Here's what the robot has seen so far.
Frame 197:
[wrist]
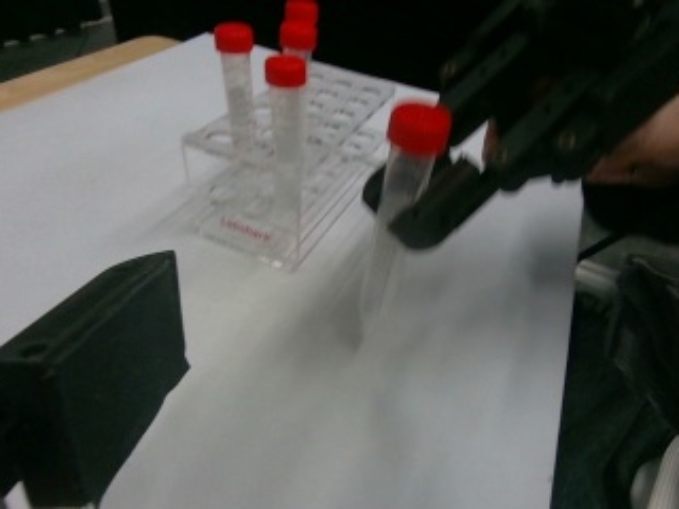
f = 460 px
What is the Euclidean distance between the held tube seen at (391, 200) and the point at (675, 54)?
104 mm

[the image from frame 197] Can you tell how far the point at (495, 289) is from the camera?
298 mm

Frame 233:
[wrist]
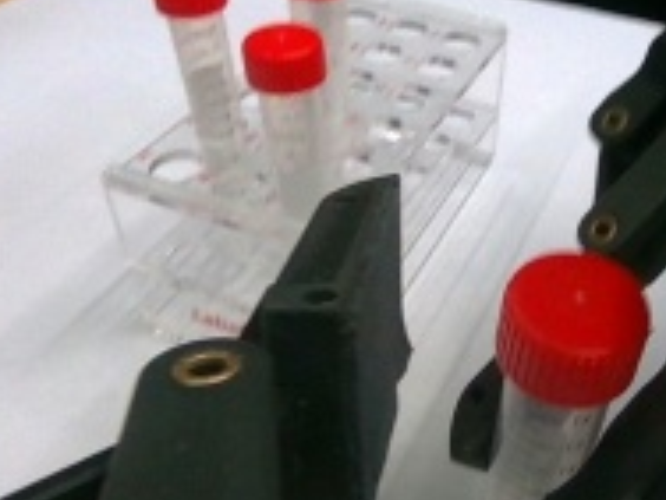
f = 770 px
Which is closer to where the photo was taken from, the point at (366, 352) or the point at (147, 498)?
the point at (147, 498)

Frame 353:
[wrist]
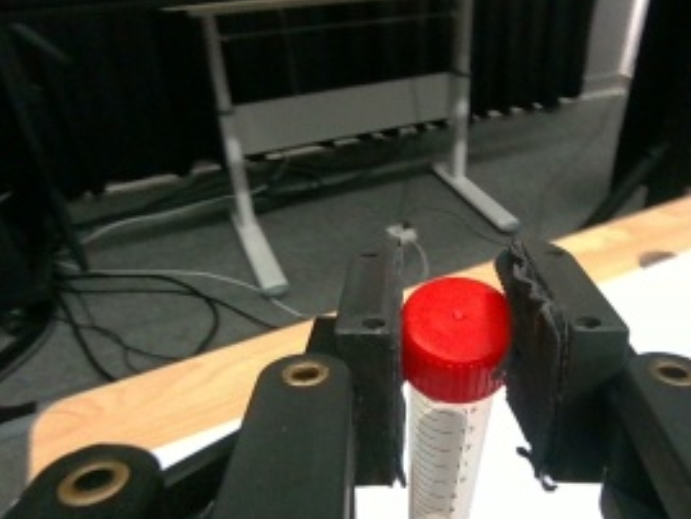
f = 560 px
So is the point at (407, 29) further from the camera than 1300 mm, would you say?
yep

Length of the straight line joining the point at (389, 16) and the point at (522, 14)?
672 mm

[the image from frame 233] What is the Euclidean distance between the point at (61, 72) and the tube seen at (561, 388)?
397 mm

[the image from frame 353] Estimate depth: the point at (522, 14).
2223 mm

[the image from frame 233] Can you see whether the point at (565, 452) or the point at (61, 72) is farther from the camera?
the point at (61, 72)

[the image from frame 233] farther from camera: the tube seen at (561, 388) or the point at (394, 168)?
the point at (394, 168)

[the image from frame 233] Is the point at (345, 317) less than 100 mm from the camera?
yep

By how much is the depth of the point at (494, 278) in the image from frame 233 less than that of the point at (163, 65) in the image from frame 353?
1608 mm

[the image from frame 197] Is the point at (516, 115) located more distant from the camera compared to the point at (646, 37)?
yep

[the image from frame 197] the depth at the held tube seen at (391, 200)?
175 mm

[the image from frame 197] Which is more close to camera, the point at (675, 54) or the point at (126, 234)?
the point at (675, 54)

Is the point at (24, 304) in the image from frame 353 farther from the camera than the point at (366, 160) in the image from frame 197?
yep

